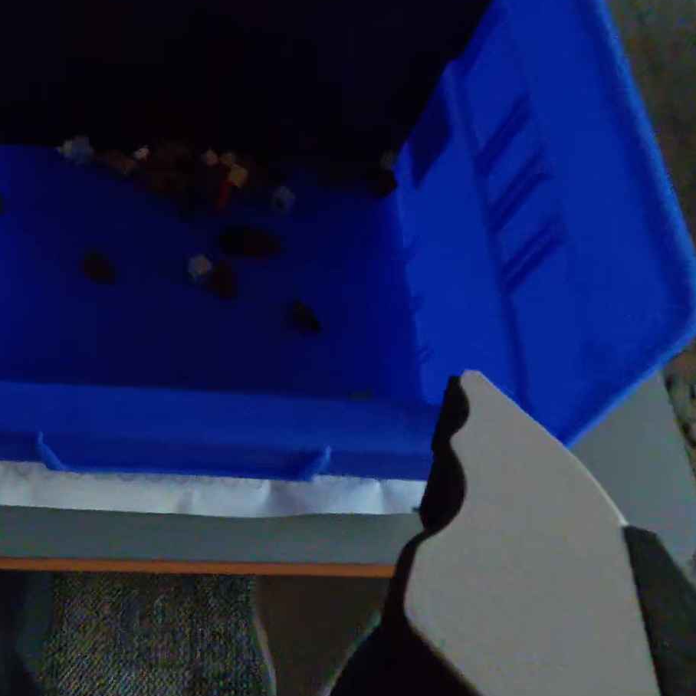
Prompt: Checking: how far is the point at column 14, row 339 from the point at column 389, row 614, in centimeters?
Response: About 18.8 centimeters, straight-line.

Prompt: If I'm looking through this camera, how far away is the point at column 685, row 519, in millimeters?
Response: Somewhere near 259 millimeters.

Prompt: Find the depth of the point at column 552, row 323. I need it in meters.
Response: 0.191 meters.

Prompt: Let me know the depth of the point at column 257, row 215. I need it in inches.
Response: About 10.4 inches from the camera.

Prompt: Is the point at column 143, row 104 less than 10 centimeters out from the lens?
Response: no

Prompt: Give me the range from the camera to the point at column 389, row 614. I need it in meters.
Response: Around 0.074 meters.

